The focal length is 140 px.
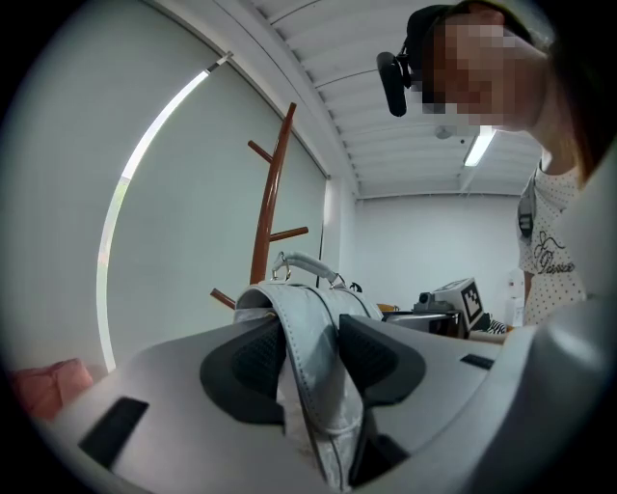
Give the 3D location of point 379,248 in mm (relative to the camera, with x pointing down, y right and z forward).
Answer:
(44, 1206, 2378)

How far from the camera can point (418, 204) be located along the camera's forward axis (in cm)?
218.4

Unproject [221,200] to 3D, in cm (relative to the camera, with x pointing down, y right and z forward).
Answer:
(-24.0, -46.4, 67.7)

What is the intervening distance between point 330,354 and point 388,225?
8.951ft

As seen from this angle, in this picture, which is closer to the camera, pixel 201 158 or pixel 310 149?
pixel 201 158

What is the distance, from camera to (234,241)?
29.73 inches

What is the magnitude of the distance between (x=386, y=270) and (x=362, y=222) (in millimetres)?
983

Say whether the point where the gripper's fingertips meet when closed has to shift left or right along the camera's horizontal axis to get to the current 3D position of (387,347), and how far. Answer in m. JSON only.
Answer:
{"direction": "right", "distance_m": 0.025}

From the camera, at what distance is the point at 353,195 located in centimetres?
254.2

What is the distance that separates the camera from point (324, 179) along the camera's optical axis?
192.8 cm

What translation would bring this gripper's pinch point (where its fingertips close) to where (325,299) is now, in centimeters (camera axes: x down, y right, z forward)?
(-1.5, 0.3, -0.9)

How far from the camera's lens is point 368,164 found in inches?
80.28

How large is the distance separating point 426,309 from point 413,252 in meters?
2.427

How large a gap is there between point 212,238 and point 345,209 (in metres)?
1.733

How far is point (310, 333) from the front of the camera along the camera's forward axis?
8.5 centimetres

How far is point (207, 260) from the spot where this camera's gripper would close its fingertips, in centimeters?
70.9

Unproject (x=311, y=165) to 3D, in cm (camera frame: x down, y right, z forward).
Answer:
(-96.3, 2.6, 160.8)

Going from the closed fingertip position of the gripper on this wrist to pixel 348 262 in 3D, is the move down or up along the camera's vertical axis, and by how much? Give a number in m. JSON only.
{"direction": "down", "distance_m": 0.189}

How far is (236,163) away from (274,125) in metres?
0.616

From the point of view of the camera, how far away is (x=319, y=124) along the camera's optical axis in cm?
136.0

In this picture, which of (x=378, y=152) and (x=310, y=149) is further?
(x=378, y=152)

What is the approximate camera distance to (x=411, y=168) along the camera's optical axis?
189.4cm

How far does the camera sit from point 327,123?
1.328 m

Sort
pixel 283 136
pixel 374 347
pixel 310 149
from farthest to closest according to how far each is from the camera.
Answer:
pixel 310 149 > pixel 283 136 > pixel 374 347

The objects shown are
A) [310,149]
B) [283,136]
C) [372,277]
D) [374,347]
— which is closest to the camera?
[374,347]

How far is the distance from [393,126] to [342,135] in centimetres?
66.9

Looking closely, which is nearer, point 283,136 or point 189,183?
point 283,136
